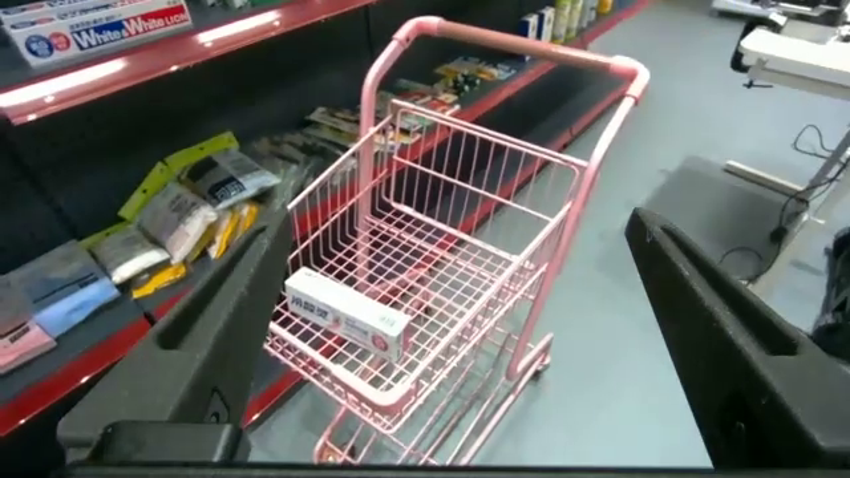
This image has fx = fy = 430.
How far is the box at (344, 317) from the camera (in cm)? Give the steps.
True span ≈ 6.5 cm
Endpoints: (337, 333), (357, 291)
Span in pixels = √((357 − 337)² + (333 − 291)²) = 47 px
Depth = focal length × true span / span in pixels = 430 × 6.5 / 47 = 59.5 cm
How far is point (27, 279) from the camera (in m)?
0.818
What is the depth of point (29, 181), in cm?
81.8
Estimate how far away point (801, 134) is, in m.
2.113
